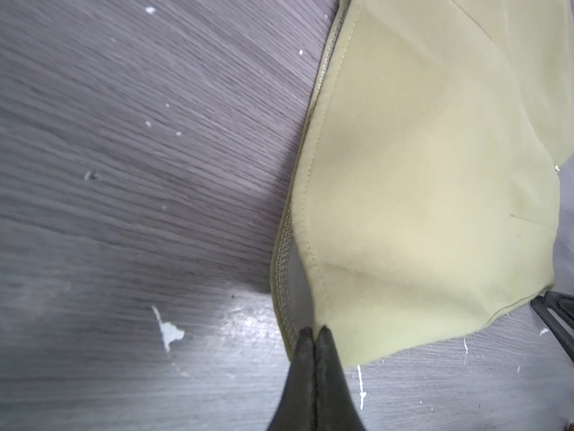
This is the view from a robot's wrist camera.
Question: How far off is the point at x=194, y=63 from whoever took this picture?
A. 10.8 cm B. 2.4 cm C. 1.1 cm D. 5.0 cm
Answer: A.

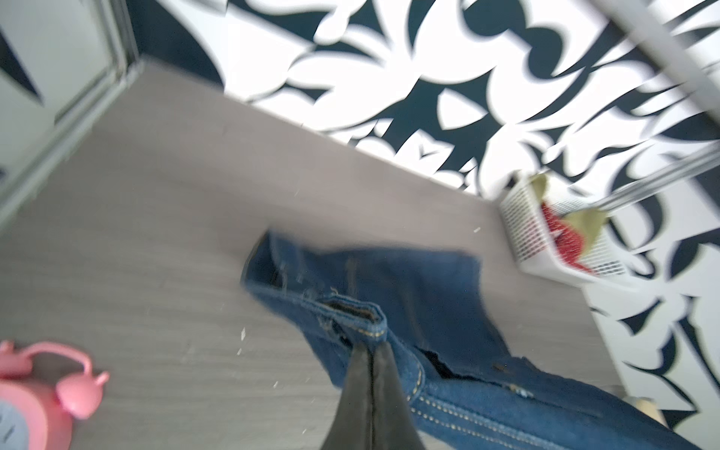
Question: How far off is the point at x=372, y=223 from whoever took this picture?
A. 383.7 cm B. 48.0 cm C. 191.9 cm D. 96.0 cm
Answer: B.

